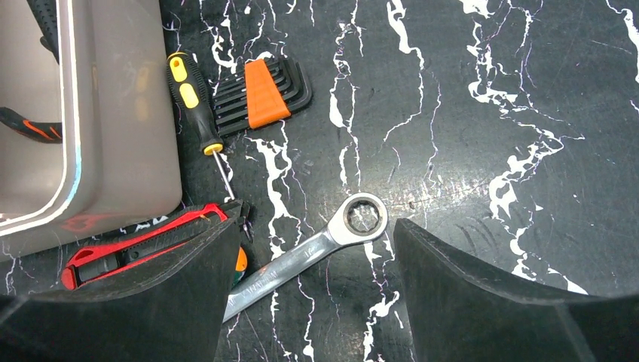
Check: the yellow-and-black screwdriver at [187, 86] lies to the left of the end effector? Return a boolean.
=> True
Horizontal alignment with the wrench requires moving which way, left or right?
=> Right.
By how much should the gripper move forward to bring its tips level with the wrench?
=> ~3.1 cm.
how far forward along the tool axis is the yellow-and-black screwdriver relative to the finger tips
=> ~13.3 cm.
